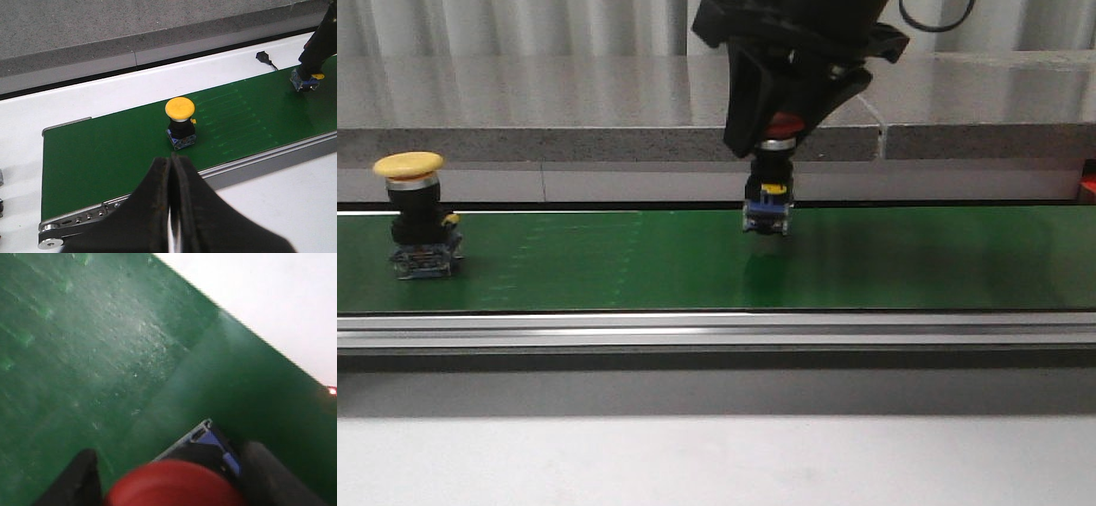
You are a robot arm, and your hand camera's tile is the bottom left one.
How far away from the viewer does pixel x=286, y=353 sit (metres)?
0.252 m
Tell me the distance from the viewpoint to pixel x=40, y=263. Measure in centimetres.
20.2 cm
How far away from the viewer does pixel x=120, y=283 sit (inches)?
7.7 in
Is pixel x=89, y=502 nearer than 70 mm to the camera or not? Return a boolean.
false
